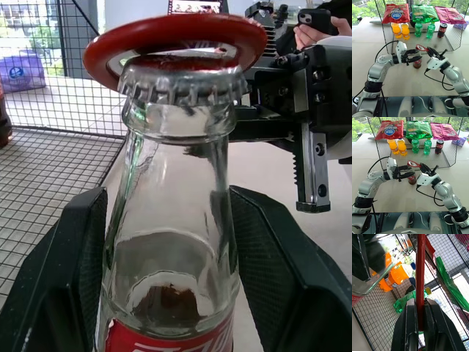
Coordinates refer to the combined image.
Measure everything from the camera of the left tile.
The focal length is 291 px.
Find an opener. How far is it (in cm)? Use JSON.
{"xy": [174, 37], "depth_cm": 6.0}
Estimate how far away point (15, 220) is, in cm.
27.1
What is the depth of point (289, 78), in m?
0.14
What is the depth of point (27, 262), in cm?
6.5
